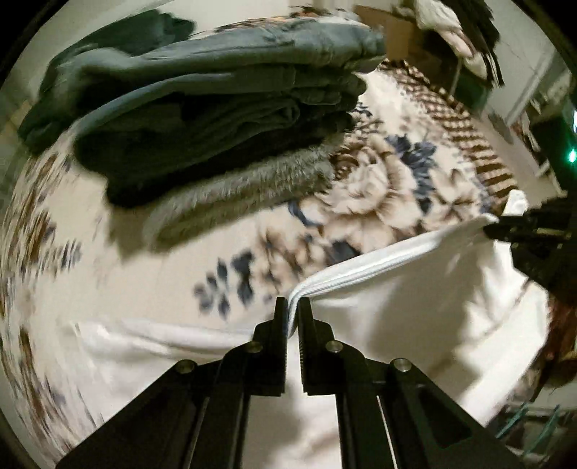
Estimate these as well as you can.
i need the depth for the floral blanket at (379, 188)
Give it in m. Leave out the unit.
0.32
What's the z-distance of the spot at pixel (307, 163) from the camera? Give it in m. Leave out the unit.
0.27
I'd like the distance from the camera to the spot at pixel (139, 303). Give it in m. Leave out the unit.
0.26
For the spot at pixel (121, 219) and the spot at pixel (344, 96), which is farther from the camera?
spot at pixel (121, 219)
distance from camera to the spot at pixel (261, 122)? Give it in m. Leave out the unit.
0.18
